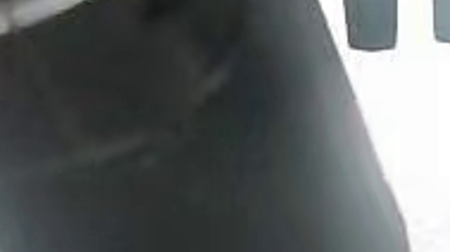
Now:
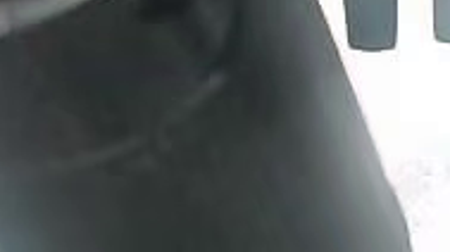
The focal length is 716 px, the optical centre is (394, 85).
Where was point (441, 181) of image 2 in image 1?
out of view
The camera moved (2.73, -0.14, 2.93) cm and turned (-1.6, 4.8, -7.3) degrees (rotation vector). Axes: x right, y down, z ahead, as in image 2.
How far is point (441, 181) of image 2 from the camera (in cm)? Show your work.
In image 1: out of view, so can't triangulate
Estimated depth ≈ 66.6 cm
